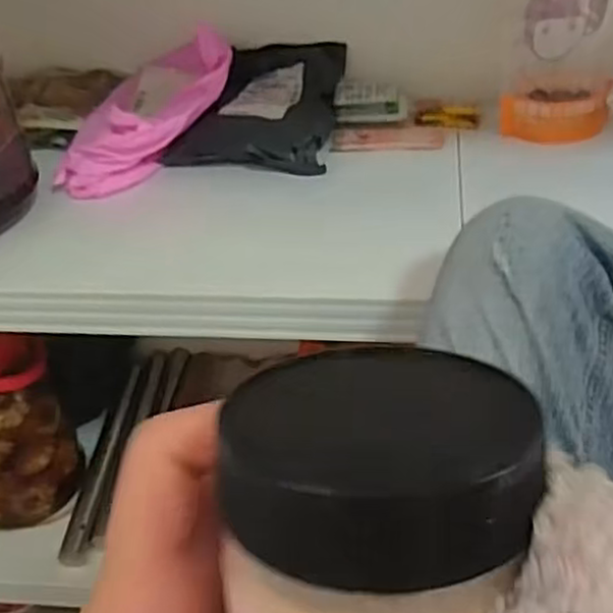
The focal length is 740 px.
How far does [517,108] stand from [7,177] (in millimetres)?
543

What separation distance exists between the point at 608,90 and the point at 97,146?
22.39 inches

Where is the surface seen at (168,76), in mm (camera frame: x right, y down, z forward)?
(-164, -277, 910)

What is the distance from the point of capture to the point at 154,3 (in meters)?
1.17

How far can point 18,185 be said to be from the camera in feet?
2.50

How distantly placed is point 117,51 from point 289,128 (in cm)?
50.4

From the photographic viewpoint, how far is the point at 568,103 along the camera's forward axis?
0.82 metres

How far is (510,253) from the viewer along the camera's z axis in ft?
1.61

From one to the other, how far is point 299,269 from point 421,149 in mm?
200

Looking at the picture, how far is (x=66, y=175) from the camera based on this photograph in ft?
2.62

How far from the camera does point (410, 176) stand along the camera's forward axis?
0.79 metres

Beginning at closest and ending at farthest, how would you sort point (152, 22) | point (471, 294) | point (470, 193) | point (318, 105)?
point (471, 294), point (470, 193), point (318, 105), point (152, 22)

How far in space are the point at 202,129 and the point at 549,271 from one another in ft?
1.58

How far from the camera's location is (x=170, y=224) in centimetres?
80.3

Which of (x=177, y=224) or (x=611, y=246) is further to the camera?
(x=177, y=224)

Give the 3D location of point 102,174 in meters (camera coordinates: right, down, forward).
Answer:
(-0.212, -0.139, 0.800)

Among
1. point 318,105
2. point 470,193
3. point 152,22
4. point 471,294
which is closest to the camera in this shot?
point 471,294

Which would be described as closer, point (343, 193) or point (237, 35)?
point (343, 193)

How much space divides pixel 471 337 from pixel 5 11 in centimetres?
90.6

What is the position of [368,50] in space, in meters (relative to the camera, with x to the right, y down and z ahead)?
(0.105, -0.429, 1.237)

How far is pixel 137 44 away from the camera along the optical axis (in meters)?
1.20

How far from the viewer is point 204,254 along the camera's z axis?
2.643 ft

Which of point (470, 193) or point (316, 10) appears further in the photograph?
point (316, 10)
